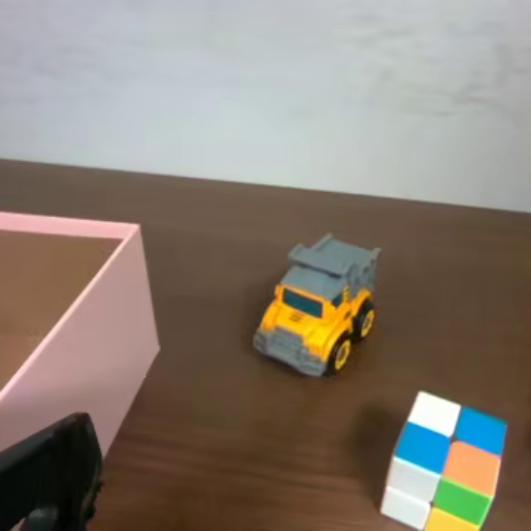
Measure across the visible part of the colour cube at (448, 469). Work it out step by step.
Real span ≈ 5.0 cm
Opposite edges: (394, 451), (496, 485)
Span in the image = √((496 − 394)² + (485 − 451)²) = 108 px
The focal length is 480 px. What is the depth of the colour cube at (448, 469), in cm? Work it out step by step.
Distance = focal length × real span ÷ span in the image = 480 × 5.0 ÷ 108 = 22.2 cm
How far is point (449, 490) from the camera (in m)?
0.228
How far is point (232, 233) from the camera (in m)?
0.508
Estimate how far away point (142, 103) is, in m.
0.610
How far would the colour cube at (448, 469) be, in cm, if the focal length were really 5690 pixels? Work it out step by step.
Distance = focal length × real span ÷ span in the image = 5690 × 5.0 ÷ 108 = 263.4 cm
